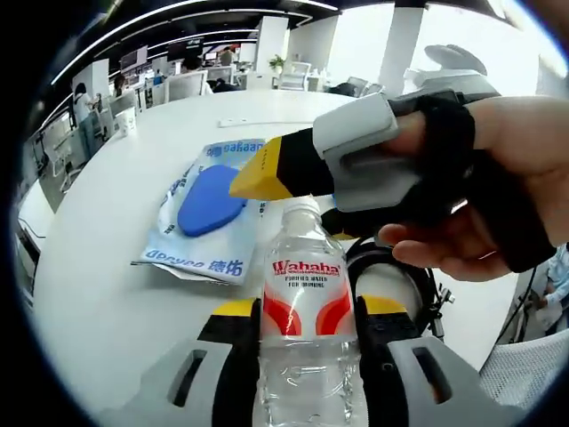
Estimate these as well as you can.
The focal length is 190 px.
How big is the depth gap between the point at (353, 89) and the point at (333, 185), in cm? 186.8 centimeters
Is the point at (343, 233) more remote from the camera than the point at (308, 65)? no
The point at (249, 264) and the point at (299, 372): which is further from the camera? the point at (249, 264)
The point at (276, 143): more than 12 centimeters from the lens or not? no
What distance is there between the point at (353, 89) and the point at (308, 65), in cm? 103.2 centimeters
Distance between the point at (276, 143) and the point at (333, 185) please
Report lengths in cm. 3.4 centimeters
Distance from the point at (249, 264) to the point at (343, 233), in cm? 7.6 centimeters
